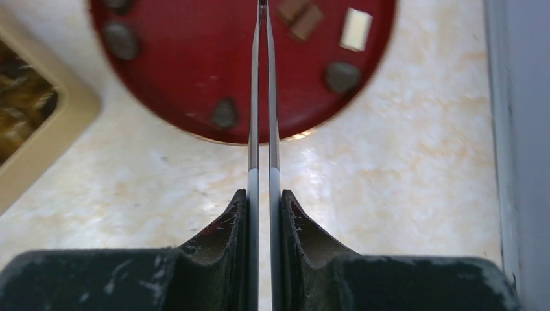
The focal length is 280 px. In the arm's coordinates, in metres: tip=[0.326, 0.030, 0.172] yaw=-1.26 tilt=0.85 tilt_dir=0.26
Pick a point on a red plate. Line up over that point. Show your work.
Red plate: at (188, 71)
Spot straight below the gripper: (260, 172)
Offset right in the image ≈ -0.076 m
Offset up in the image ≈ 0.105 m
Image right, in the arm's axes = (cos(yaw), sin(yaw)) = (cos(-1.26), sin(-1.26)) = (0.306, -0.952)
Image up, in the arm's axes = (-sin(yaw), cos(yaw)) = (0.952, 0.306)
Move = offset right × image right + offset up × image up = -0.076 × (0.306, -0.952) + 0.105 × (0.952, 0.306) = (0.077, 0.104) m
New position = tip + move = (0.326, 0.030) + (0.077, 0.104) = (0.403, 0.134) m
Distance to move = √(0.077² + 0.104²) = 0.129 m
Lined up before moving (within 0.02 m)? 0.129 ≥ 0.02, so no
